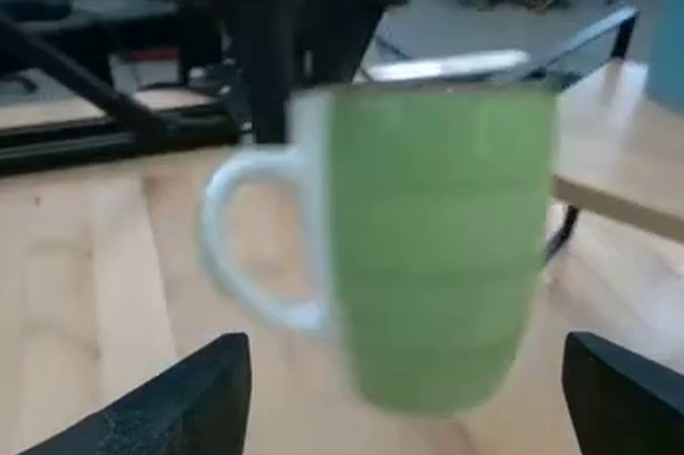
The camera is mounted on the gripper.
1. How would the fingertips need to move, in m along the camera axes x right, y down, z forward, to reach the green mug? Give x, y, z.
[0.005, -0.042, 0.062]
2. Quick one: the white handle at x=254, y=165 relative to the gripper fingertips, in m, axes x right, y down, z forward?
[-0.043, -0.045, 0.092]
